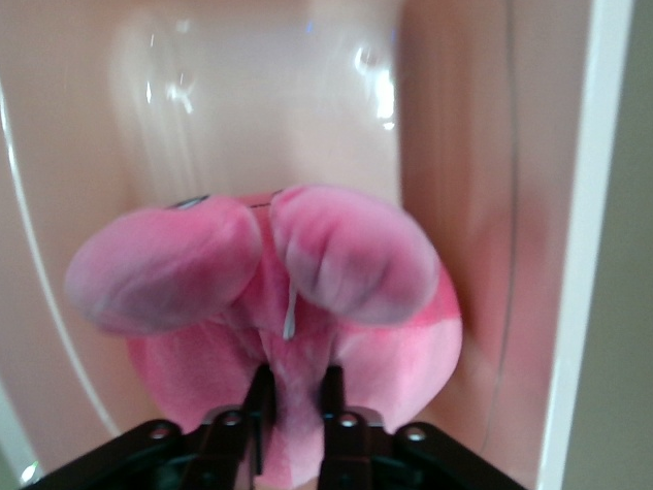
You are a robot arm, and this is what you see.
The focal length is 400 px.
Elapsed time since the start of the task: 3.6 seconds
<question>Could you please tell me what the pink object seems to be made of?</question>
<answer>Soft, plush fabric</answer>
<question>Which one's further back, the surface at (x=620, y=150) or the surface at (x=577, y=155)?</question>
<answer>The surface at (x=620, y=150)</answer>
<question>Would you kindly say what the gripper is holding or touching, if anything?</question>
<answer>The gripper appears to be touching a soft pink plush object between its black fingers.</answer>
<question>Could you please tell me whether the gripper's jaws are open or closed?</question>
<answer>Partly open</answer>
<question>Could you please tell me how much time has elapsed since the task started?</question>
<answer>The elapsed time since the start of the task is 3.6 seconds.</answer>
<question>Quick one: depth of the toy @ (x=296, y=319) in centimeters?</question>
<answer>Around 15.7 cm</answer>
